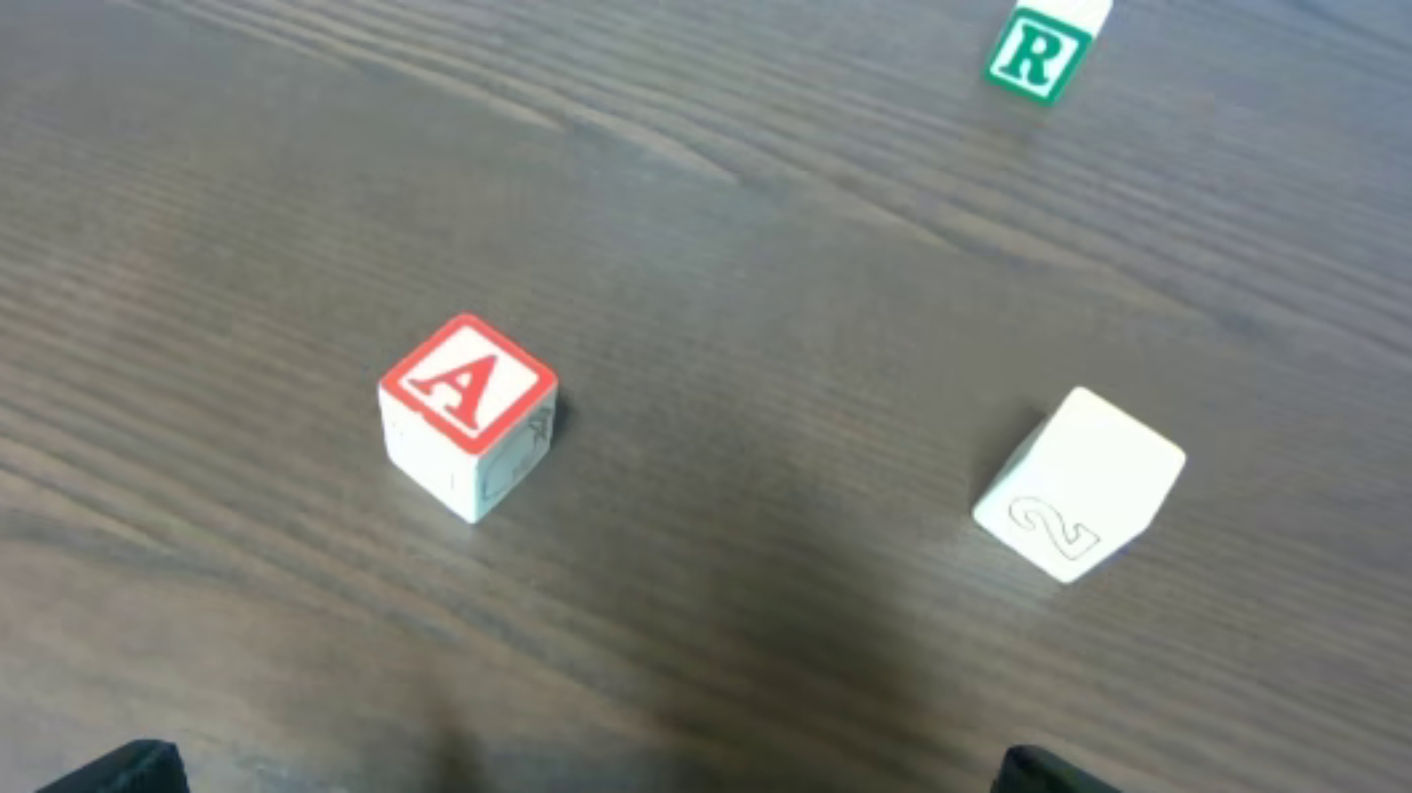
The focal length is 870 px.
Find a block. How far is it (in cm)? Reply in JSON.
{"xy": [1087, 479], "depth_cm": 20.1}
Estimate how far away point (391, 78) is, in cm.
29.6
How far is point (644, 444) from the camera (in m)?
0.229
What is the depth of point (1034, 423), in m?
0.247
